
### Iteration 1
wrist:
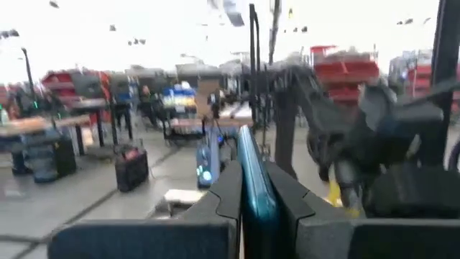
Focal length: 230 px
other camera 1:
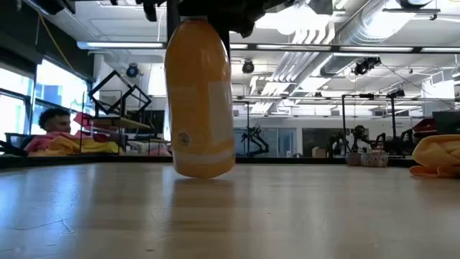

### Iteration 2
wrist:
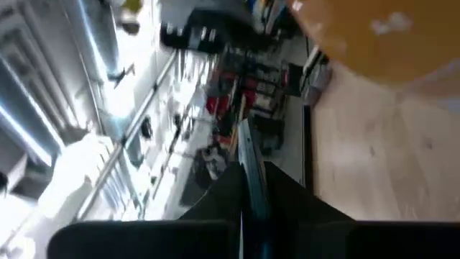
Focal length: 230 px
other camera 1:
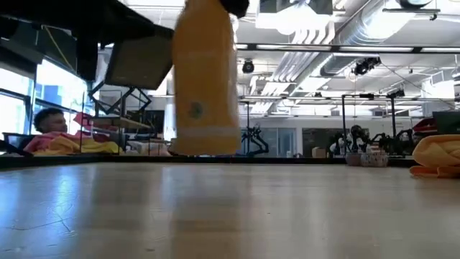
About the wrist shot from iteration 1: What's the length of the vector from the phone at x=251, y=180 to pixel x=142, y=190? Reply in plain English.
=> About 3.28 m, straight-line.
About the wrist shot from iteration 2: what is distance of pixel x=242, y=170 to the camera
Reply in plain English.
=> It's about 0.09 m away.
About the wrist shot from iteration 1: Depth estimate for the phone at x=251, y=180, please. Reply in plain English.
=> Close to 0.08 m.
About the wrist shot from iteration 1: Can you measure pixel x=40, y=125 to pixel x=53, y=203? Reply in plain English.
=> Looks like 1.24 m.
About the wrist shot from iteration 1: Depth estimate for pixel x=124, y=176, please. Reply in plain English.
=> Approximately 3.00 m.
